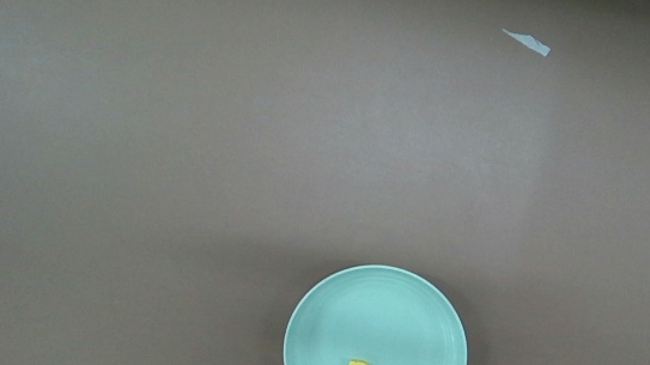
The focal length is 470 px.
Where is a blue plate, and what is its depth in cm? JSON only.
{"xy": [376, 352], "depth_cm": 52.0}
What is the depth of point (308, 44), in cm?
48.9
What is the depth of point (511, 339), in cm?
51.9
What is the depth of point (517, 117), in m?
0.49
